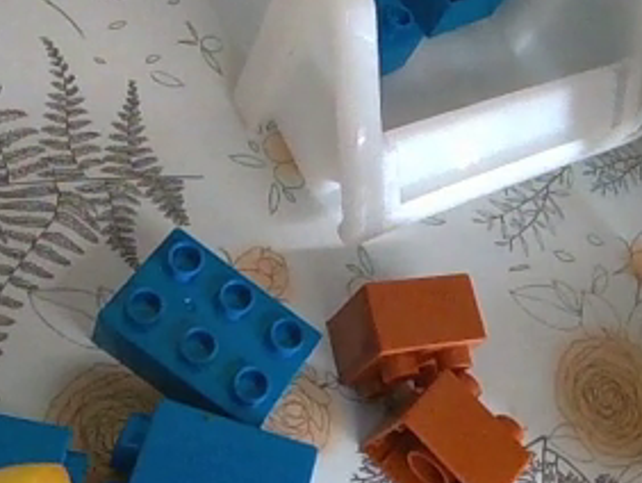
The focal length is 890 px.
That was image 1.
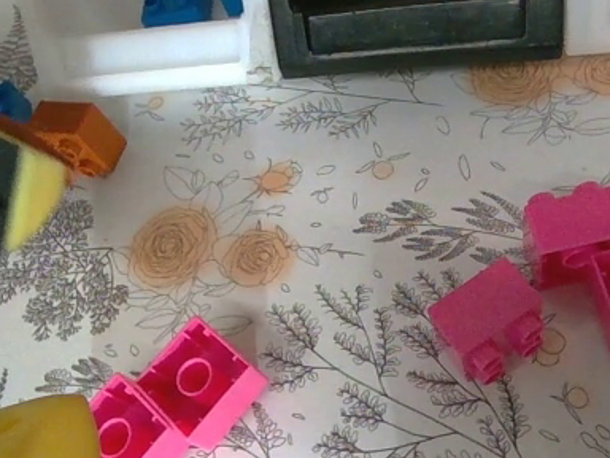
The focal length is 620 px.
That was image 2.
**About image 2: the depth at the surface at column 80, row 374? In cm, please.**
26.1 cm.

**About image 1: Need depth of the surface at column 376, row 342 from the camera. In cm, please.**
22.7 cm from the camera.

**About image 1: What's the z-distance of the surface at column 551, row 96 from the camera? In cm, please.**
Roughly 26.1 cm from the viewpoint.

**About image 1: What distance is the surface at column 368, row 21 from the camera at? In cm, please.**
20.9 cm from the camera.

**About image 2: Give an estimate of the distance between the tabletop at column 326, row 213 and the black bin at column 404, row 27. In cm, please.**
That's roughly 8.5 cm.

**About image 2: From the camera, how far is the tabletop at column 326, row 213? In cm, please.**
Its depth is about 26.4 cm.

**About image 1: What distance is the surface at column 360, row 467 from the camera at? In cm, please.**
About 24.3 cm.

